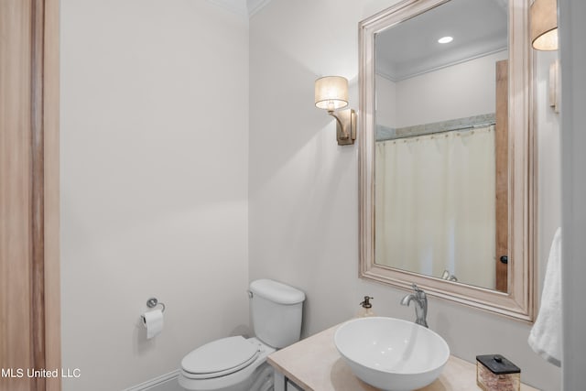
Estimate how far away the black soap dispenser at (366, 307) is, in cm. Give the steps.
Edge pixels: (366, 295), (366, 316)
Real span ≈ 9.4 cm
Apparent span = 316 − 295 = 21 px
Focal length ≈ 300 px
Distance = focal length × real span ÷ apparent span = 300 × 9.4 ÷ 21 = 134.3 cm
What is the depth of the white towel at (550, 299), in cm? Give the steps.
Edge pixels: (557, 228), (557, 366)
Real span ≈ 36.3 cm
Apparent span = 366 − 228 = 138 px
Distance = focal length × real span ÷ apparent span = 300 × 36.3 ÷ 138 = 78.9 cm
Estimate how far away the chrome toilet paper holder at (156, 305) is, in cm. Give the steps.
Edge pixels: (145, 304), (164, 304)
Real span ≈ 11.3 cm
Apparent span = 164 − 145 = 19 px
Distance = focal length × real span ÷ apparent span = 300 × 11.3 ÷ 19 = 178.4 cm
